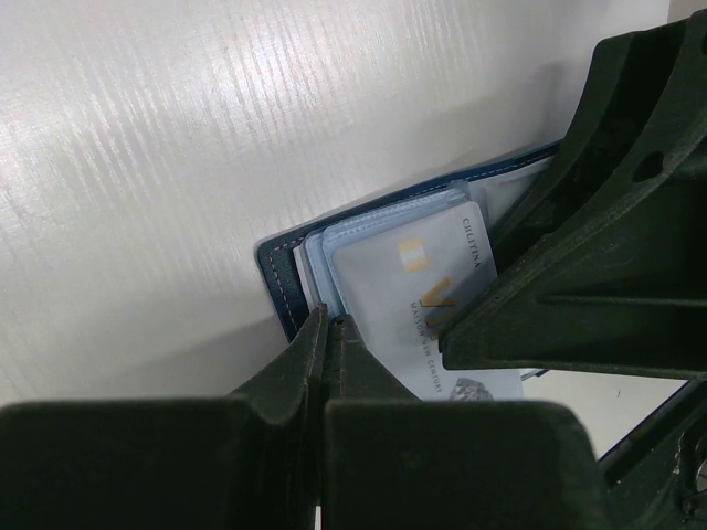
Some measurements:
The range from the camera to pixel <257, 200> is 13.8 cm.
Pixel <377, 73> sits 14.9 cm from the camera.
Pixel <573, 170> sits 14.8 cm from the camera.
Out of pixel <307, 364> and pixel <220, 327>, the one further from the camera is pixel <220, 327>.
